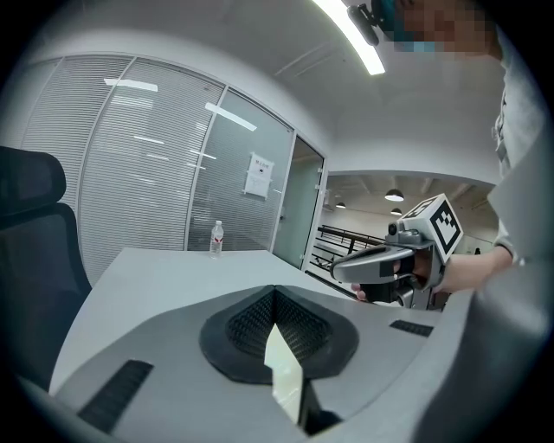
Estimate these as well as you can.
**Question:** Which of pixel (389, 249) and pixel (367, 192) is at the greater distance from the camera?
**Answer:** Farther: pixel (367, 192)

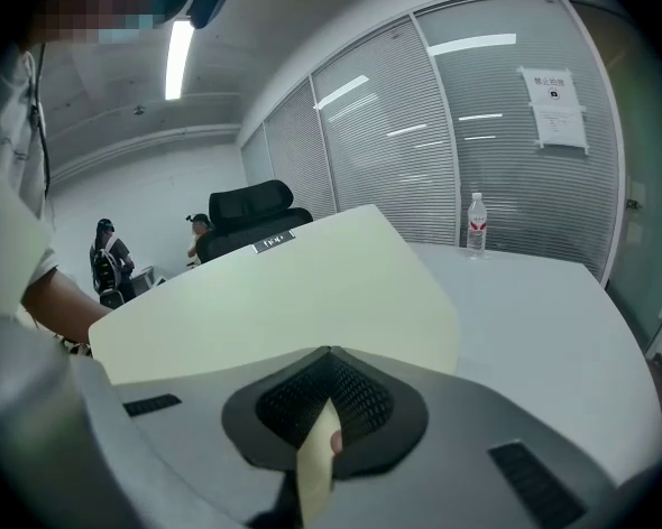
**Question:** Which of pixel (320, 400) and pixel (208, 138) is at the greater distance from the camera?
**Answer:** Farther: pixel (208, 138)

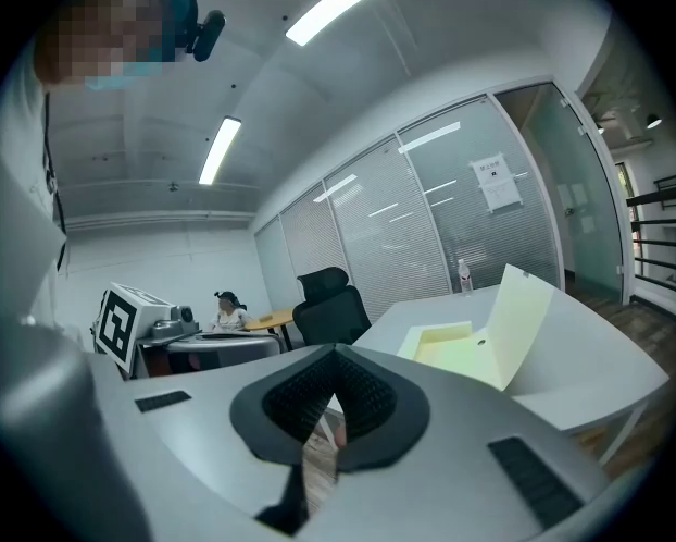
**Question:** Which of pixel (197, 268) and pixel (329, 325) is at the greater distance from the camera?
**Answer:** Farther: pixel (197, 268)

